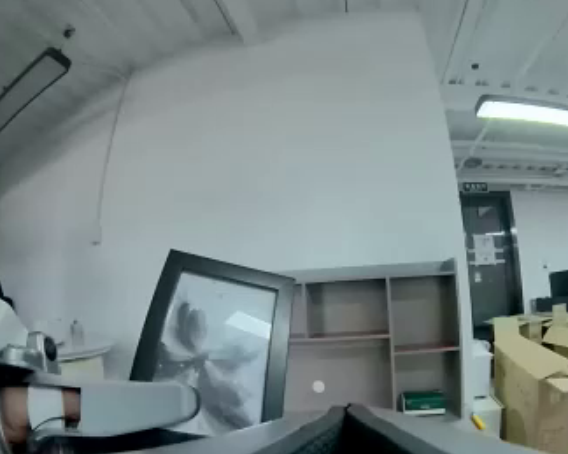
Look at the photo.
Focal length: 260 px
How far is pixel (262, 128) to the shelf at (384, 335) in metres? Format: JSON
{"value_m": 1.10}
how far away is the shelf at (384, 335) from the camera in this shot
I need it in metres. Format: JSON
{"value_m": 0.81}
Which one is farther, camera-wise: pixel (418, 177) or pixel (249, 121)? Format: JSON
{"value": "pixel (249, 121)"}
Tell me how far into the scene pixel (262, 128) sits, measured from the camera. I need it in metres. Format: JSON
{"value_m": 1.33}
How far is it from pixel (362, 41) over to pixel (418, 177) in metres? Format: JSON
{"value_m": 0.89}
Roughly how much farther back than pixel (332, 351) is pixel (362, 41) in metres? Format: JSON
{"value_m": 0.35}
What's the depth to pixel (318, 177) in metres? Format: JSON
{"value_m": 1.17}
